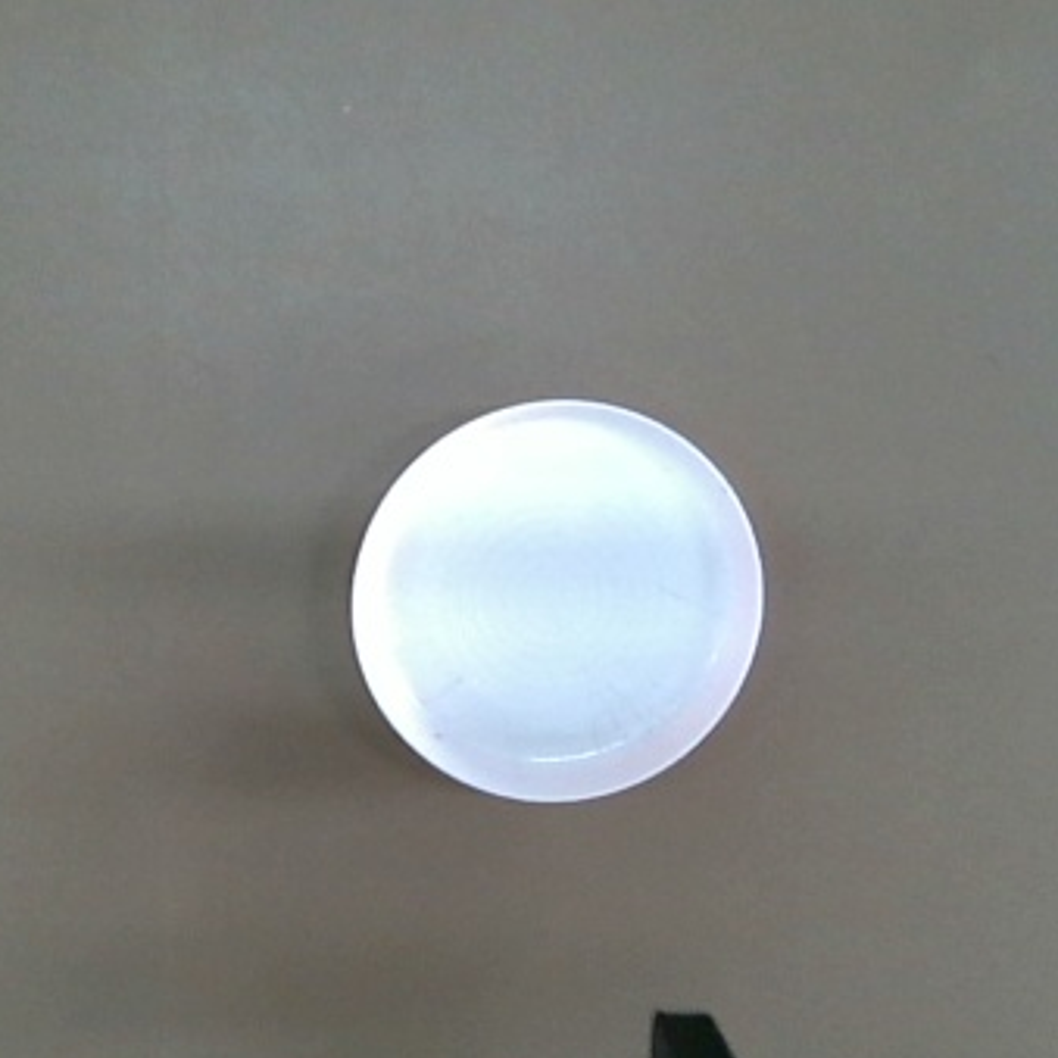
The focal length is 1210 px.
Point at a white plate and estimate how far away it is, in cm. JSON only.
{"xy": [553, 594], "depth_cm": 55.7}
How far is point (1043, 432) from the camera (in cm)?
54.6
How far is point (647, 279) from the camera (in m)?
0.531
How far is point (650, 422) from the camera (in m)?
0.526
